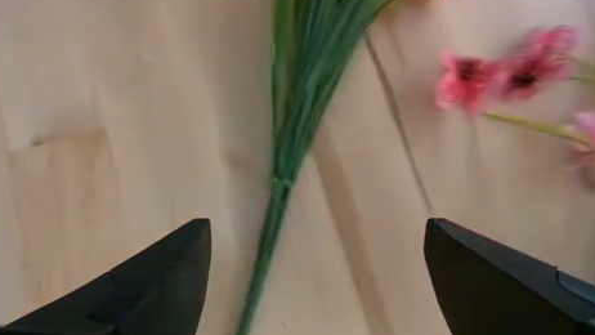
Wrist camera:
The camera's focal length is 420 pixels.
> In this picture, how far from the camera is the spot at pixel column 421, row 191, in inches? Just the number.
7.9
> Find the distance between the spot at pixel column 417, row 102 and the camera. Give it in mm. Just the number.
209
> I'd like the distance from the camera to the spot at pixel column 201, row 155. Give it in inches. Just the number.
7.7
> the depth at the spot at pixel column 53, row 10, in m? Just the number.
0.201
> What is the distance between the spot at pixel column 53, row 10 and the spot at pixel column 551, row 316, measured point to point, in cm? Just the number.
23.2
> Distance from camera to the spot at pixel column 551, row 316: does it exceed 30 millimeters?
yes
